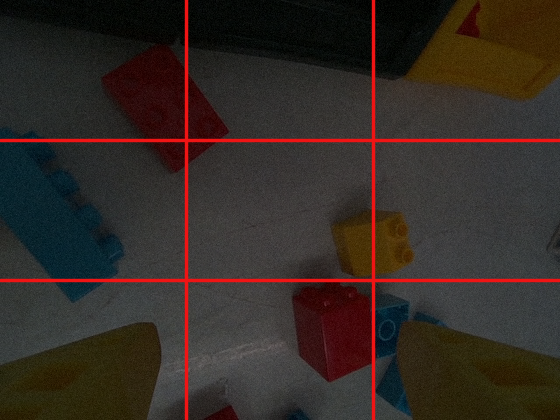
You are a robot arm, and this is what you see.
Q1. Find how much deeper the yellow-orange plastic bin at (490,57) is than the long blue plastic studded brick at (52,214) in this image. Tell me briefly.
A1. Around 7.6cm, I think.

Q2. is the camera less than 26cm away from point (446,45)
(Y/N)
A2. Y

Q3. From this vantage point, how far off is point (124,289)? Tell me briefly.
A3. That's 16.3cm.

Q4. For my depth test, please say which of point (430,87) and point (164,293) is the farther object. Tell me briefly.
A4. My answer is point (430,87).

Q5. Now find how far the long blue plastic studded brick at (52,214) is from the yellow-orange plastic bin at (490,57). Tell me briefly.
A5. ~23.7cm

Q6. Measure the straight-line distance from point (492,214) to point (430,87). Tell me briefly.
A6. About 11.8cm.

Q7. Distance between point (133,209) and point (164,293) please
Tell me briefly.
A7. 4.4cm

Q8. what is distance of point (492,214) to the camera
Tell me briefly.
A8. Roughly 27.4cm.

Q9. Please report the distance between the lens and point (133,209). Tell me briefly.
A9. Depth: 16.2cm.

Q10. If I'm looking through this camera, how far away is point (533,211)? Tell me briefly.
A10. It's about 29.7cm away.

